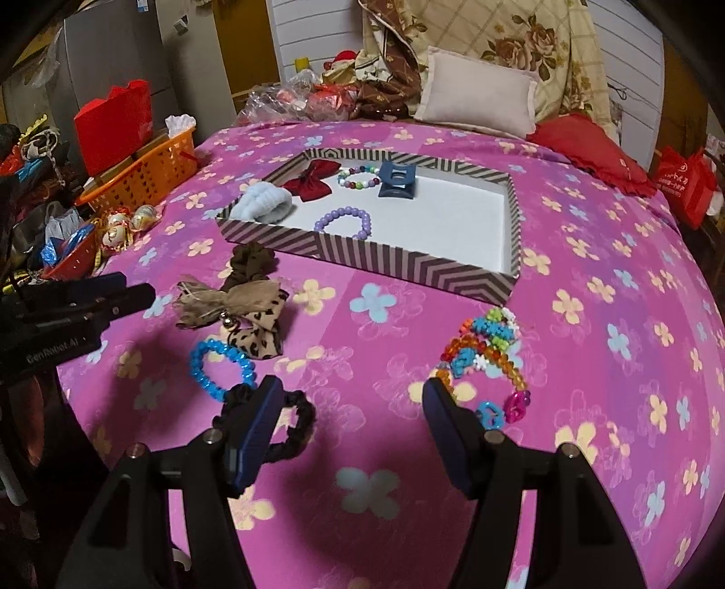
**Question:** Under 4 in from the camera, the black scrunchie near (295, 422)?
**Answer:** no

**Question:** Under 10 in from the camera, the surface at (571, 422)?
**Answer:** yes

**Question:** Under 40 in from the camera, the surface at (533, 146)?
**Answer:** yes

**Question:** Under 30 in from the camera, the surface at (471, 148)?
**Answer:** yes

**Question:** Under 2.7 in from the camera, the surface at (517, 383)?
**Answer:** no

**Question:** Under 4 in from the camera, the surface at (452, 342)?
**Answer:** no

